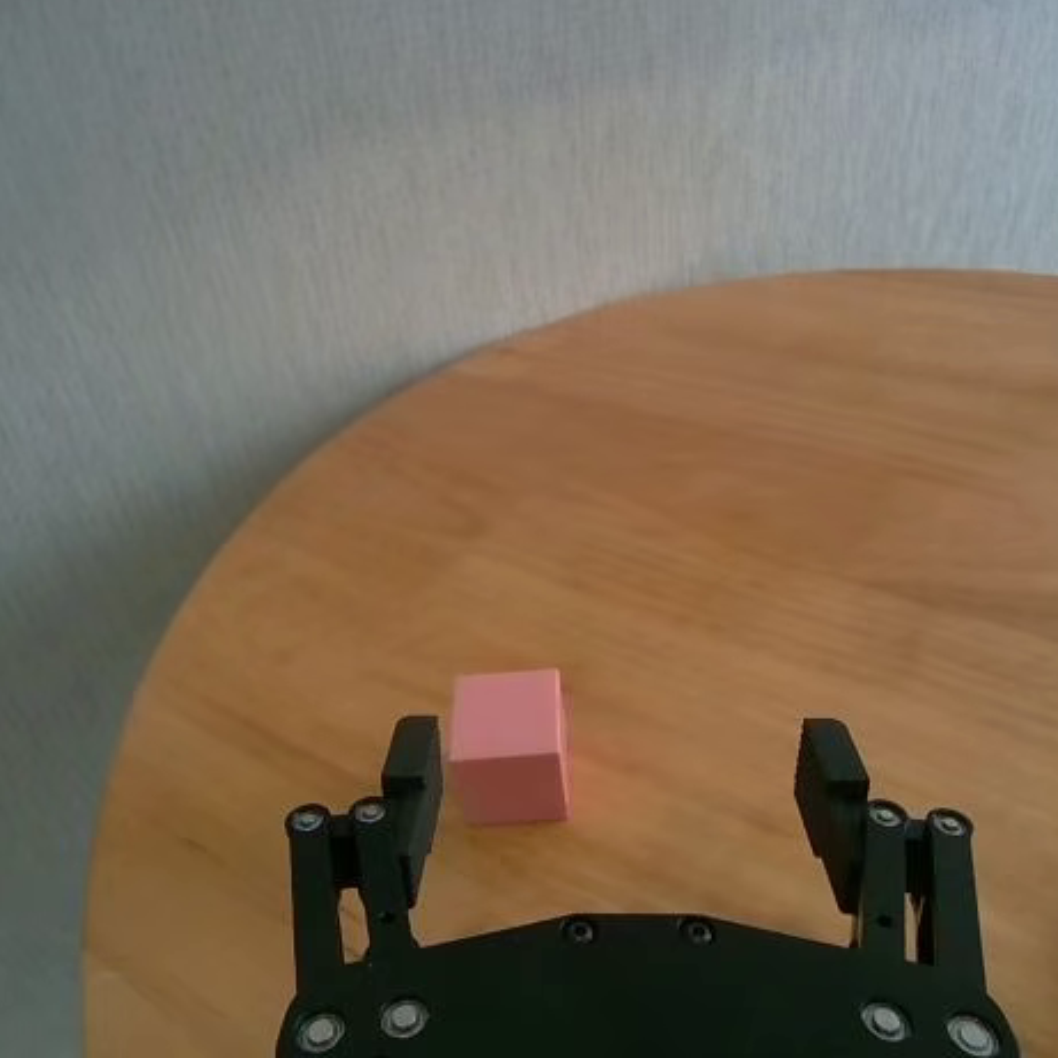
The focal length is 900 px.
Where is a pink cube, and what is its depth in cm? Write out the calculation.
Location: (510, 753)
Opposite edges: (503, 672), (511, 821)
Apparent size = sqrt((511 - 503)^2 + (821 - 672)^2) = 149 px
Real size ≈ 4.1 cm
Distance = focal length * real size / apparent size = 900 * 4.1 / 149 = 24.8 cm
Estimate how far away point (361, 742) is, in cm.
28.4
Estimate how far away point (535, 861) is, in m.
0.245
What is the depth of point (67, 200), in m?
0.373
